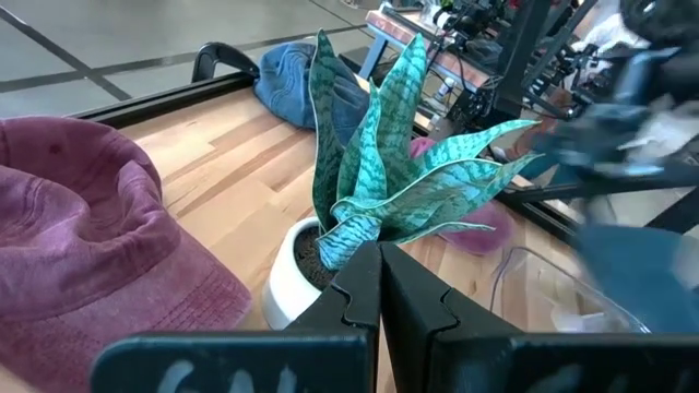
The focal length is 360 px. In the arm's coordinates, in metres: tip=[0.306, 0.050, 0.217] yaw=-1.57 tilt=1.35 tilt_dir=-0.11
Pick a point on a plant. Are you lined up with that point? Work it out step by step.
Plant: at (360, 205)
Going straight down, the gripper lands: below the image
Gap right in the image ~ 0.013 m
Gap up in the image ~ 0.088 m
Image right, in the arm's axes = (cos(yaw), sin(yaw)) = (cos(-1.57), sin(-1.57)) = (0.001, -1.000)
Image up, in the arm's axes = (-sin(yaw), cos(yaw)) = (1.000, 0.001)
Move = gap right * image right + gap up * image up = 0.013 * (0.001, -1.000) + 0.088 * (1.000, 0.001) = (0.088, -0.013) m
New position = tip + move = (0.306, 0.050) + (0.088, -0.013) = (0.394, 0.037) m
Distance to move = sqrt(0.088**2 + (-0.013)**2) = 0.089 m
Lined up (within 0.02 m)? 0.089 >= 0.02, so no
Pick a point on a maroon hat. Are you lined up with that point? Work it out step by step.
Maroon hat: at (110, 276)
Going straight down, the gripper lands: below the image
Gap right in the image ~ -0.115 m
Gap up in the image ~ 0.084 m
Image right, in the arm's axes = (cos(yaw), sin(yaw)) = (cos(-1.57), sin(-1.57)) = (0.001, -1.000)
Image up, in the arm's axes = (-sin(yaw), cos(yaw)) = (1.000, 0.001)
Move = gap right * image right + gap up * image up = -0.115 * (0.001, -1.000) + 0.084 * (1.000, 0.001) = (0.084, 0.115) m
New position = tip + move = (0.306, 0.050) + (0.084, 0.115) = (0.390, 0.165) m
Distance to move = sqrt(0.084**2 + 0.115**2) = 0.142 m
Lined up (within 0.02 m)? 0.142 >= 0.02, so no
